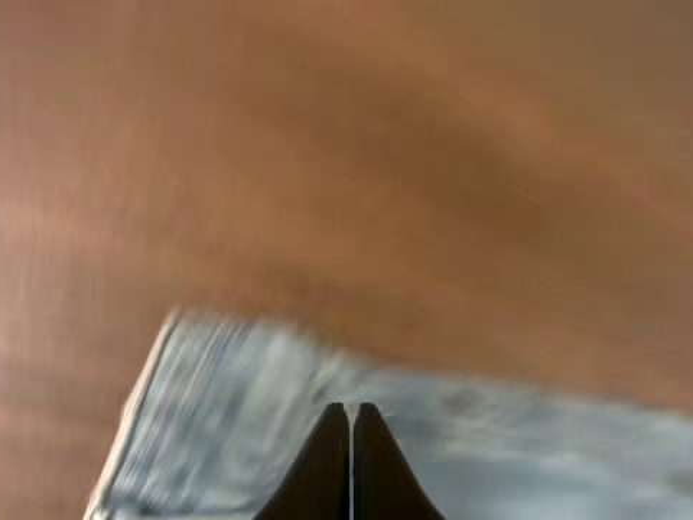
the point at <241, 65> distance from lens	222 millimetres
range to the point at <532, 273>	249 millimetres
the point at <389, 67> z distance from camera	256 millimetres
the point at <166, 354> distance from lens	172 millimetres
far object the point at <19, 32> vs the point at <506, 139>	the point at <506, 139>
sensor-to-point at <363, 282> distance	210 millimetres
